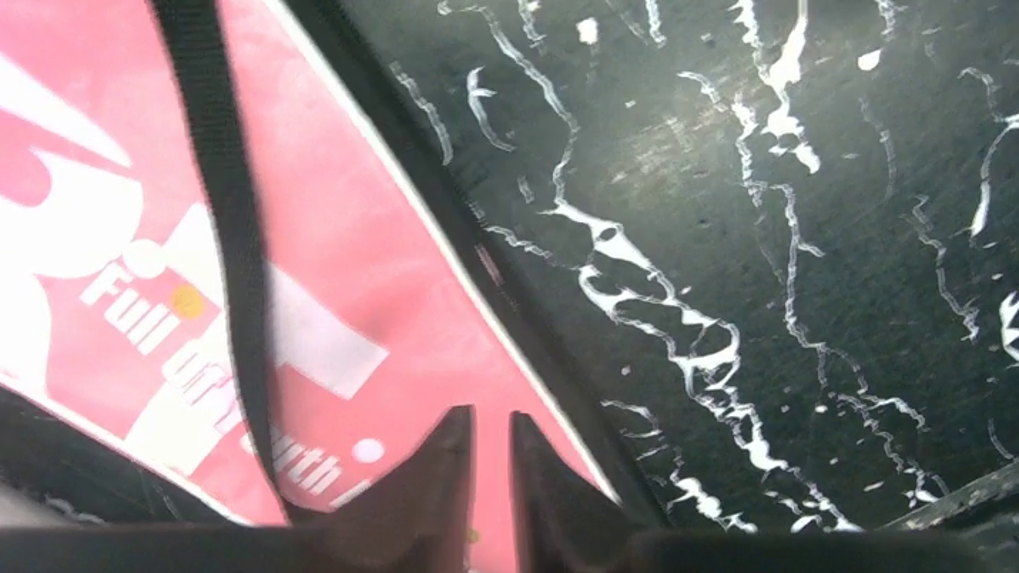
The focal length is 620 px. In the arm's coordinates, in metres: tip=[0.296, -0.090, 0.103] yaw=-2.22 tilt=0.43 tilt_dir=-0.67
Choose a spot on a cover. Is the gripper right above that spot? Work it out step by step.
Cover: pixel (77, 257)
Going straight down, the gripper lands at: (490, 303)
Offset right in the picture ≈ -0.140 m
Offset up in the picture ≈ 0.018 m
Picture right, in the arm's axes = (cos(yaw), sin(yaw)) = (cos(-2.22), sin(-2.22)) = (-0.605, -0.797)
Picture up, in the arm's axes = (-sin(yaw), cos(yaw)) = (0.797, -0.605)
Move = offset right × picture right + offset up × picture up = -0.140 × (-0.605, -0.797) + 0.018 × (0.797, -0.605) = (0.099, 0.101) m
New position = tip + move = (0.296, -0.090) + (0.099, 0.101) = (0.395, 0.011) m
Length of the move = √(0.099² + 0.101²) = 0.141 m
Lined up (within 0.02 m)? 0.141 ≥ 0.02, so no
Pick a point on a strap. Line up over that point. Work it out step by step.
Strap: pixel (225, 214)
Going straight down, the gripper lands at: (490, 303)
Offset right in the picture ≈ -0.086 m
Offset up in the picture ≈ 0.033 m
Picture right, in the arm's axes = (cos(yaw), sin(yaw)) = (cos(-2.22), sin(-2.22)) = (-0.605, -0.797)
Picture up, in the arm's axes = (-sin(yaw), cos(yaw)) = (0.797, -0.605)
Move = offset right × picture right + offset up × picture up = -0.086 × (-0.605, -0.797) + 0.033 × (0.797, -0.605) = (0.078, 0.049) m
New position = tip + move = (0.296, -0.090) + (0.078, 0.049) = (0.374, -0.041) m
Length of the move = √(0.078² + 0.049²) = 0.092 m
Lined up already (within 0.02 m)? 0.092 ≥ 0.02, so no
